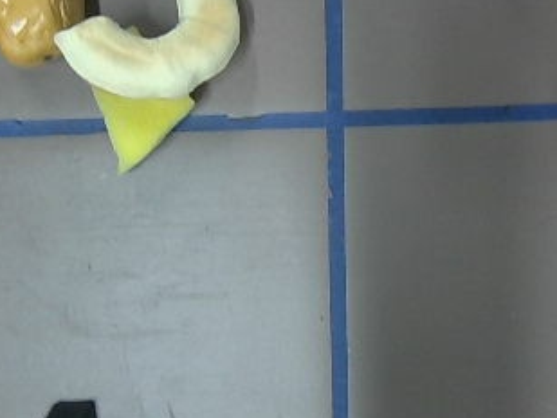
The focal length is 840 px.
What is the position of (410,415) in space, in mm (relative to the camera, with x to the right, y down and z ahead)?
(80, 126, 510)

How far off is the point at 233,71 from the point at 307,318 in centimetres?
15.3

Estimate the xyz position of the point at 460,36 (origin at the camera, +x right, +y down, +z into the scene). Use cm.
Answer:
(10.5, -9.9, 48.6)

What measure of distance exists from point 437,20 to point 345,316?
0.181 metres

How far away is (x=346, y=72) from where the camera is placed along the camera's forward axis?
1.611 ft

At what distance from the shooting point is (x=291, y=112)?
49.5 centimetres

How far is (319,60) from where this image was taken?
49.1cm

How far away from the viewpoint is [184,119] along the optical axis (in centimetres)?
49.8

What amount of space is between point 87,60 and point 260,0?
11.1 centimetres

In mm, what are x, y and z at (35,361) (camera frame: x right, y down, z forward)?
(-150, 94, 519)

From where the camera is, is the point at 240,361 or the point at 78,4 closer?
the point at 78,4

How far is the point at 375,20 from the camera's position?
19.18 inches

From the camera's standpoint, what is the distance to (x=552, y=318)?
499mm

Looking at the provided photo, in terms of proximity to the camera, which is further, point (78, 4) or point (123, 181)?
point (123, 181)

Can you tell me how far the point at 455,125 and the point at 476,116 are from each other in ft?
0.044

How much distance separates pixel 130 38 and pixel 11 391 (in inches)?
9.21

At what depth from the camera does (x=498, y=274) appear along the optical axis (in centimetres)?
49.8

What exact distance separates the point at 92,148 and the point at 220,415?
7.07 inches

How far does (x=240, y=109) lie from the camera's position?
0.497m

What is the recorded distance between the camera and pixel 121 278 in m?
0.511
